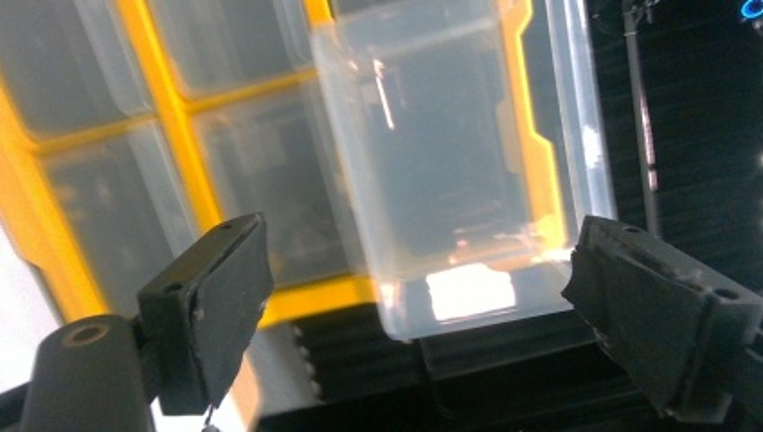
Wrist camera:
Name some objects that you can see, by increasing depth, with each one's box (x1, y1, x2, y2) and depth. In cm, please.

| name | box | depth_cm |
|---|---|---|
| clear plastic bin | [151, 0, 310, 95] | 21.1 |
| clear plastic bin | [0, 0, 151, 137] | 21.5 |
| clear plastic bin | [313, 0, 614, 338] | 22.3 |
| yellow storage rack | [0, 0, 565, 412] | 22.4 |
| clear plastic bin | [194, 86, 347, 286] | 22.4 |
| clear plastic bin | [43, 124, 198, 317] | 23.3 |

